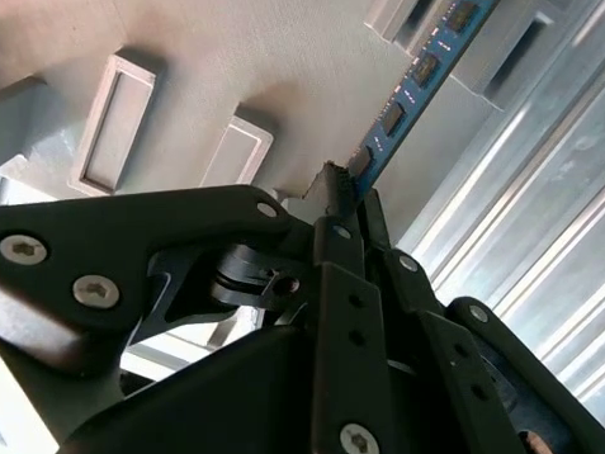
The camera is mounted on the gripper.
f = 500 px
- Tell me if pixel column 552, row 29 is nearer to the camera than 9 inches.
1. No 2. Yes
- 2. Yes
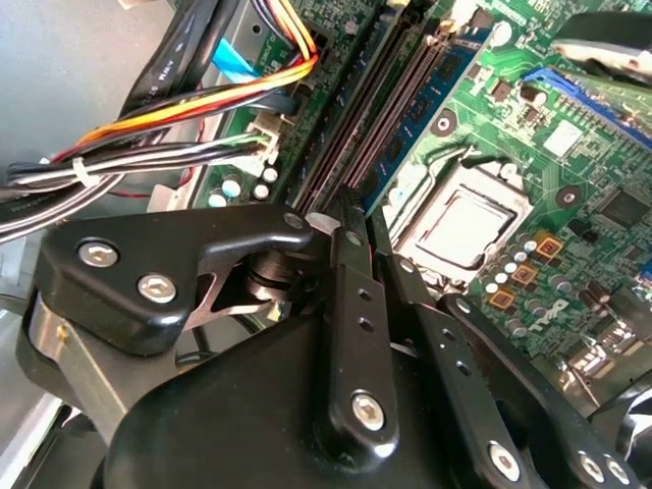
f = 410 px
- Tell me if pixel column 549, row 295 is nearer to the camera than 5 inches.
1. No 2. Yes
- 1. No
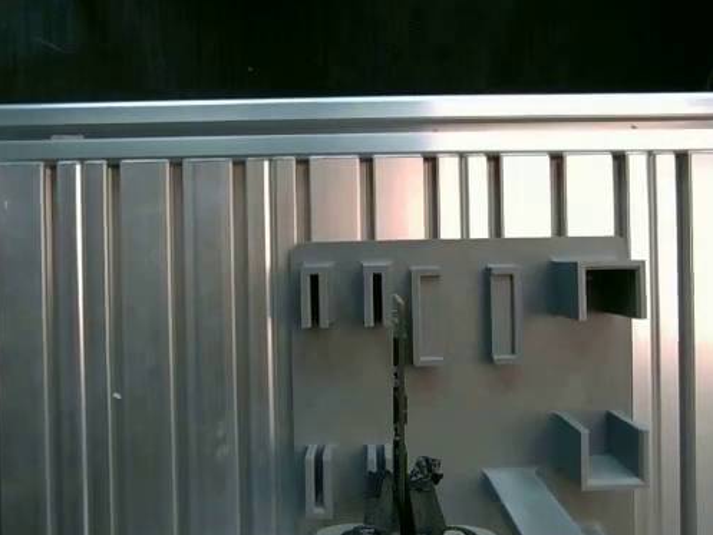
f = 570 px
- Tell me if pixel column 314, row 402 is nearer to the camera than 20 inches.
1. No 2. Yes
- 2. Yes
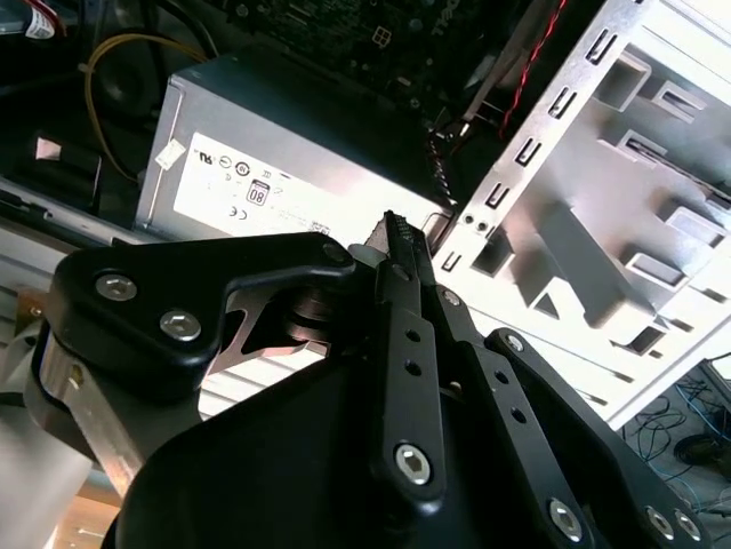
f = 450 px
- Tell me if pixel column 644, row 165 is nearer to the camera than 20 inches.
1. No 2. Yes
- 2. Yes
